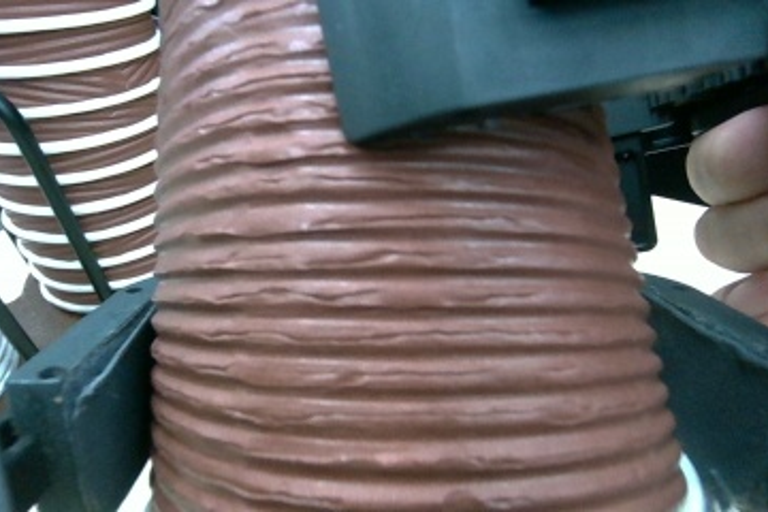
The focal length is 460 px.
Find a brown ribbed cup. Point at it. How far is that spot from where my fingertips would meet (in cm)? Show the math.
Where the fingertips would meet: at (401, 287), depth ~ 11.4 cm
Brown ribbed cup: at (408, 368), depth ~ 4.6 cm
Ahead = object depth - fingertip depth = 4.6 - 11.4 = -6.8 cm
Right of the fingertips ~ -0.5 cm
Down from the fingertips ~ 0.4 cm
Total distance = sqrt(ahead**2 + right**2 + down**2) = sqrt((-6.8)**2 + (-0.5)**2 + 0.4**2) = 6.8 cm
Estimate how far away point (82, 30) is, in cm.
16.1
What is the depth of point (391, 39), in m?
0.042
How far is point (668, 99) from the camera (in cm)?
10.0
